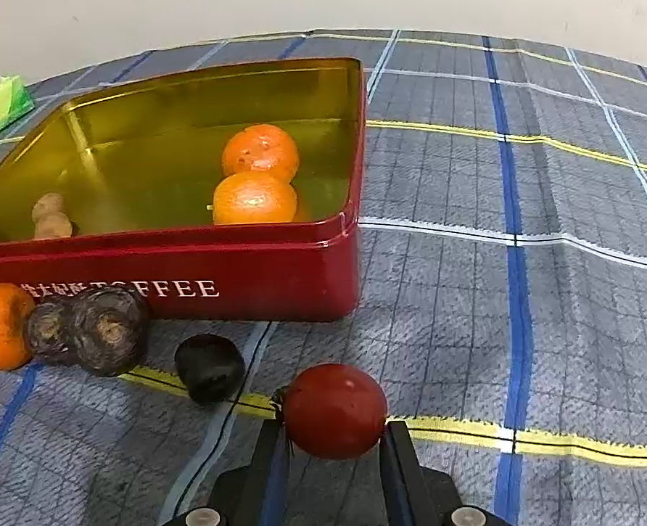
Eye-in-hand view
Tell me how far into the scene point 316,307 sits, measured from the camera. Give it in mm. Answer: Close to 179 mm.
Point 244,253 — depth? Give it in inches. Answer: Roughly 6.3 in.
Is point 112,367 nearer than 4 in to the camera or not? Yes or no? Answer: No
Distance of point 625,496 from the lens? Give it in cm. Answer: Roughly 11.5 cm.
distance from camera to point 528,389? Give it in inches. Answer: The camera is 5.9 in from point 528,389.
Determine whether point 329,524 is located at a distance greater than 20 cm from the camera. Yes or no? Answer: No
